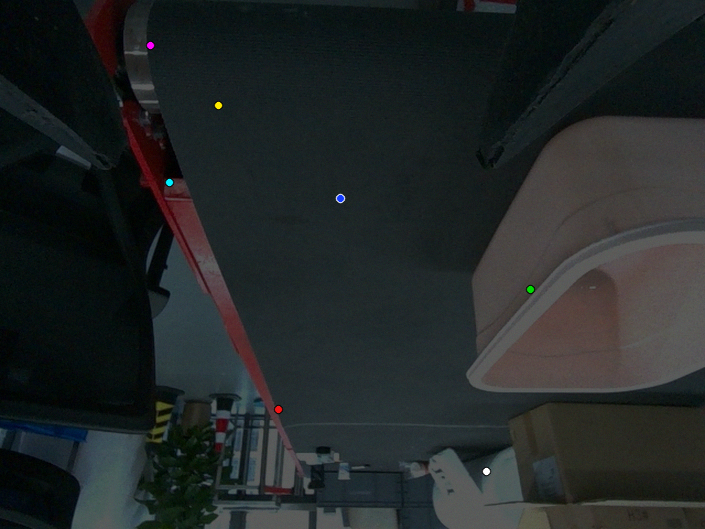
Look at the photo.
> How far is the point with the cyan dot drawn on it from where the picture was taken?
Roughly 455 mm.
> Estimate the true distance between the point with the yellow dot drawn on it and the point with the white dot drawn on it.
Roughly 1933 mm.
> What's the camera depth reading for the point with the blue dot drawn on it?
Roughly 457 mm.
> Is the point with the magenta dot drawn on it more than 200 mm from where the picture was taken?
Yes.
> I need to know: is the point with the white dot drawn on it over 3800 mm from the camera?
No.
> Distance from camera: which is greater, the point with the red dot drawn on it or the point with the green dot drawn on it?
The point with the red dot drawn on it.
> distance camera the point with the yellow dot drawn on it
Roughly 363 mm.
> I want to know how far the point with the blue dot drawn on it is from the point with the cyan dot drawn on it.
Roughly 178 mm.
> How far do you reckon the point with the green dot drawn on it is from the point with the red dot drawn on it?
Roughly 1067 mm.
